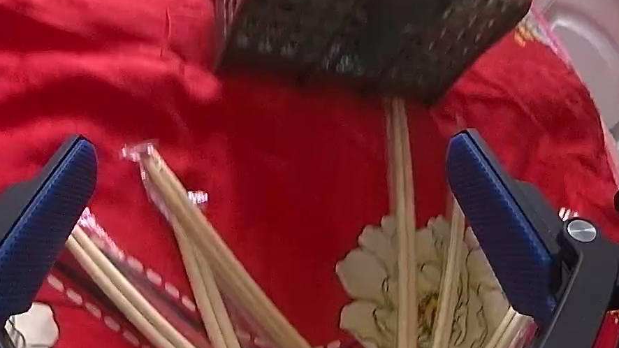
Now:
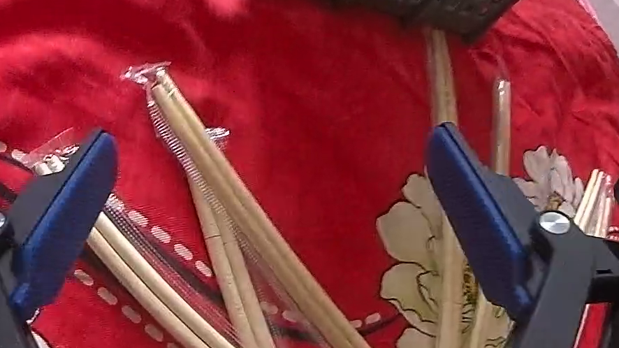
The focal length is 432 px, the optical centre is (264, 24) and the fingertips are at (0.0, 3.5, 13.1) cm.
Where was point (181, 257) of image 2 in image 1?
[170, 294]
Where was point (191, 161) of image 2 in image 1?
[177, 219]
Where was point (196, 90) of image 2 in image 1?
[180, 163]
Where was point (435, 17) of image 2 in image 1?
[394, 87]
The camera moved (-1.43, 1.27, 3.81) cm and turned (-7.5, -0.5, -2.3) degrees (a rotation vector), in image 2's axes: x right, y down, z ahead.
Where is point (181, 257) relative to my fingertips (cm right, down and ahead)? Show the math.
Same point in image 1: (170, 294)
Lens distortion: too large to triangulate
Estimated depth ≈ 12.6 cm
Right of the camera ≈ -2.7 cm
Down from the camera ≈ 7.7 cm
From the fingertips = (right, down, depth) − fingertips = (-2.7, 7.7, 12.6) − (0.0, 3.5, 13.1) = (-2.7, 4.2, -0.5) cm
Between the fingers? no
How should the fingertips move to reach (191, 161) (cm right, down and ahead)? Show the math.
Same point in image 1: (177, 219)
Lens distortion: too large to triangulate
Estimated depth ≈ 14.7 cm
Right of the camera ≈ -2.6 cm
Down from the camera ≈ 4.9 cm
From the fingertips = (right, down, depth) − fingertips = (-2.6, 4.9, 14.7) − (0.0, 3.5, 13.1) = (-2.6, 1.4, 1.6) cm
Between the fingers? no
